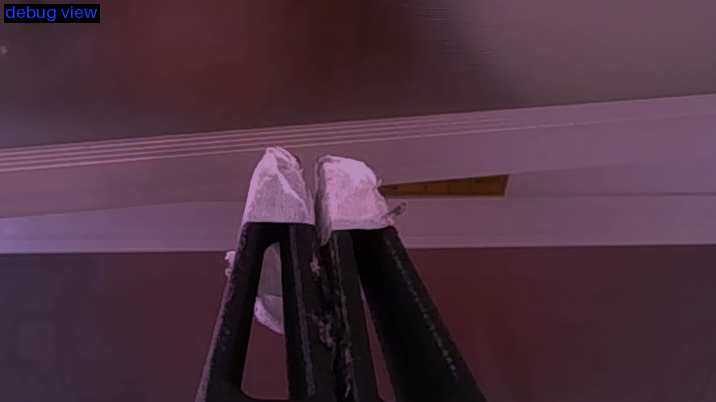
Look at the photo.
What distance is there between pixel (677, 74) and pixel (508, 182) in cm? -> 9.5 cm.
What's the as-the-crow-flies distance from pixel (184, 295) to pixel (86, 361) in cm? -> 8.6 cm.
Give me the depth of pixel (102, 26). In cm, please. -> 32.2 cm.
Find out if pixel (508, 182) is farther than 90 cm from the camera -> No.
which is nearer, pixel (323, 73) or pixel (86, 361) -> Pixel (323, 73).
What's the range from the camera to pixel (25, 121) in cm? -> 34.1 cm.
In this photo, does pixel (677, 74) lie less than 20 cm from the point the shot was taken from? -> No.
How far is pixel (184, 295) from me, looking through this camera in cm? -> 40.9 cm.
